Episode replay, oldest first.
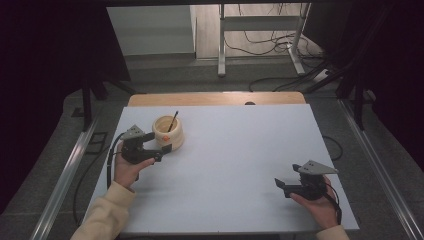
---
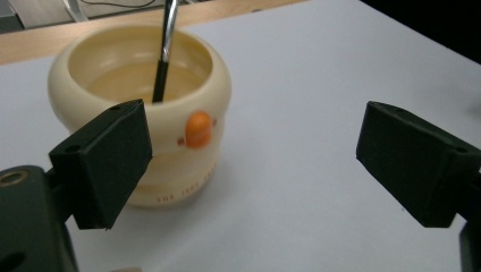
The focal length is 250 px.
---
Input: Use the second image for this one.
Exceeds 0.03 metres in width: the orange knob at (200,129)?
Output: no
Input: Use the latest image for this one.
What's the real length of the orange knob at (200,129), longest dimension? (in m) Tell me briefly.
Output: 0.020 metres end to end.
